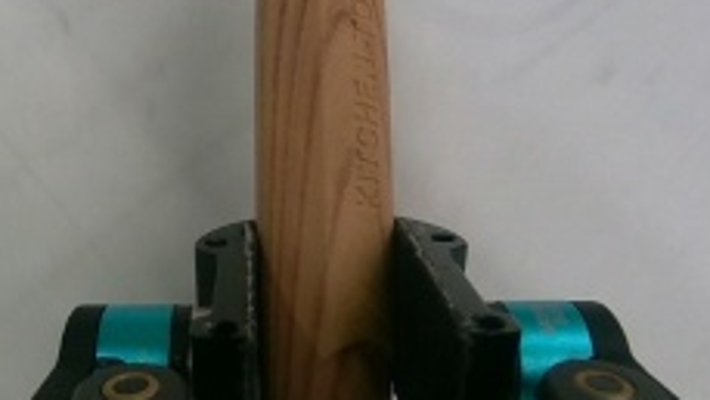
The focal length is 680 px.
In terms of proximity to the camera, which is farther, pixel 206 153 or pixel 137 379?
pixel 206 153

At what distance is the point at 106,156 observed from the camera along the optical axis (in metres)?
0.121

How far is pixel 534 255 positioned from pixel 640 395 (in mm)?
67

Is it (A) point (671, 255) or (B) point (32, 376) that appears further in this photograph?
(A) point (671, 255)

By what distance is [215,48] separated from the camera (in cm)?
13.1

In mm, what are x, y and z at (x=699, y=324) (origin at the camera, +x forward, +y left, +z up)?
(138, -65, -24)

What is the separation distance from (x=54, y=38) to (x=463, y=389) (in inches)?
3.97

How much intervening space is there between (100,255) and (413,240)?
6.2cm

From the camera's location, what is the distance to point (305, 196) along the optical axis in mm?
81

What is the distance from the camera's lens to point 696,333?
0.449ft

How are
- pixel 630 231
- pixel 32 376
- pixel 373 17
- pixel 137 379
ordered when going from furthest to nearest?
pixel 630 231 > pixel 32 376 > pixel 373 17 > pixel 137 379

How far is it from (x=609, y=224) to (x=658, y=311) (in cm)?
1.9

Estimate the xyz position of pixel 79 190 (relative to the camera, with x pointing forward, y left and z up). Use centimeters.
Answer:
(11.8, 5.1, 0.2)

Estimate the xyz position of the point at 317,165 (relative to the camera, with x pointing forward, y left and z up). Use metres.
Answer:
(0.080, 0.005, 0.004)

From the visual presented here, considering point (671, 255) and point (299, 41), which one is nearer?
point (299, 41)

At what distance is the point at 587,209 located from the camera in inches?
5.46

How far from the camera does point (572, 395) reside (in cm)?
6.7

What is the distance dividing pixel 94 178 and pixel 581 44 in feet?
0.331

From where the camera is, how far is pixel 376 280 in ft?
0.277

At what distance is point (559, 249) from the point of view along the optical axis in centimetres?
13.5

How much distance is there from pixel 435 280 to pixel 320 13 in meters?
0.034

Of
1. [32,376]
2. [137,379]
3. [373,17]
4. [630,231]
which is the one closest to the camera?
[137,379]

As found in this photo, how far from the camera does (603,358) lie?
0.079 m
